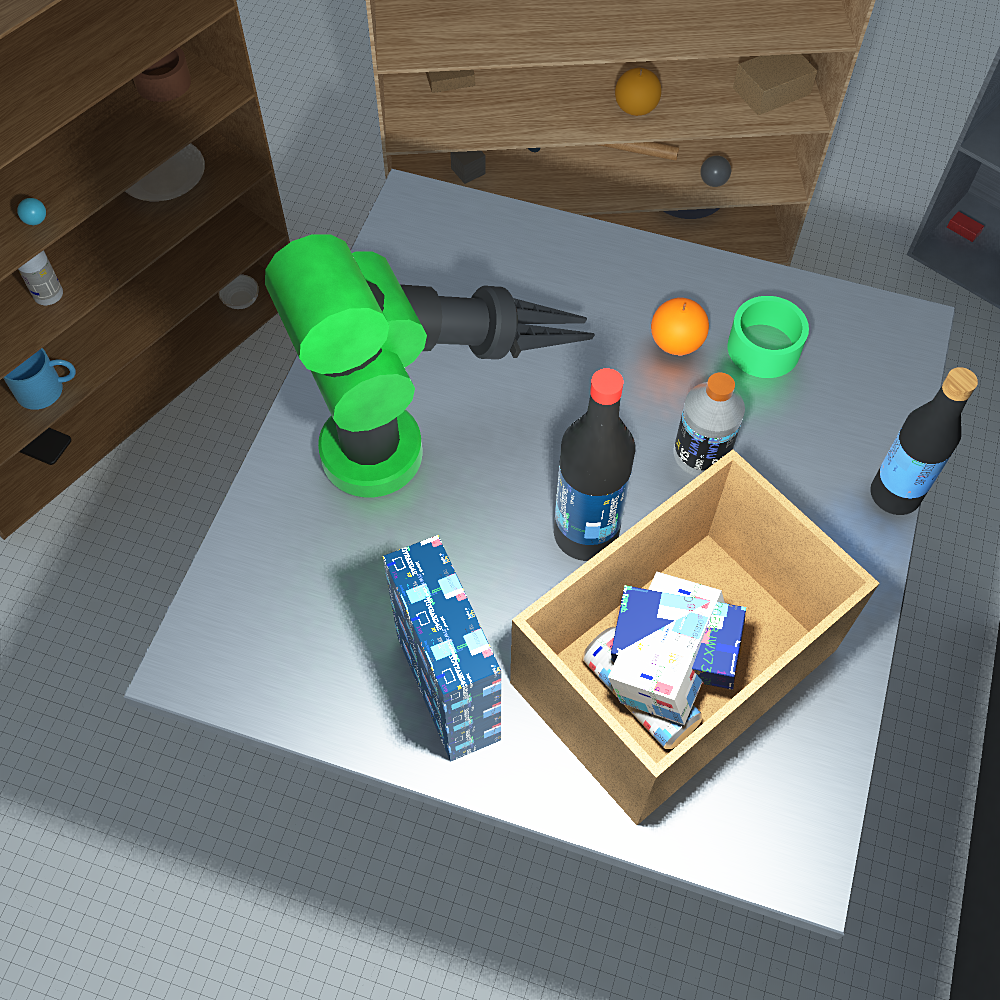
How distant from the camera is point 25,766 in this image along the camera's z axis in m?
2.049

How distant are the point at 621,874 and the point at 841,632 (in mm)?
886

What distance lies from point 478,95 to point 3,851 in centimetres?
152.1

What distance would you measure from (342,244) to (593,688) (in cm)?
53.3

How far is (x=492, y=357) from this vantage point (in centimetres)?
133.8

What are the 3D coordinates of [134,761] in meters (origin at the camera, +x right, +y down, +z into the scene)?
(-0.629, 0.450, 2.053)

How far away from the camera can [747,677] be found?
129.2 cm

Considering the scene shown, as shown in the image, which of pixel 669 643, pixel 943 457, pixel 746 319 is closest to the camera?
pixel 669 643

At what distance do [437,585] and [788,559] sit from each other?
1.274 ft

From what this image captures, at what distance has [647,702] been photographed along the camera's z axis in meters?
1.184

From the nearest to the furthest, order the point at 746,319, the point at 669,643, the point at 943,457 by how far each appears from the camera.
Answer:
1. the point at 669,643
2. the point at 943,457
3. the point at 746,319

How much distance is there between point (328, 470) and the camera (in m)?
1.388

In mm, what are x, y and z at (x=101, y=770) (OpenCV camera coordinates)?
(-683, 463, 2046)

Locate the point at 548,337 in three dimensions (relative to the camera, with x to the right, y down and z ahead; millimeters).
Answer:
(55, -185, 1359)

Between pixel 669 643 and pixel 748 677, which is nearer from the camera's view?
pixel 669 643

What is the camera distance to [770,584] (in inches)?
52.19

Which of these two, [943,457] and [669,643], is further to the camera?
[943,457]

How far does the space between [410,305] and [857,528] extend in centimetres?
57.7

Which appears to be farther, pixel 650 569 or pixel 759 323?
pixel 759 323

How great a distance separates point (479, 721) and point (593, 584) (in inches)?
7.03

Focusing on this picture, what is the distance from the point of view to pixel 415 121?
207.7cm

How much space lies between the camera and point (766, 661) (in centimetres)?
130.1

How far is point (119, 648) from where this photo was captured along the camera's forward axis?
2.156 metres
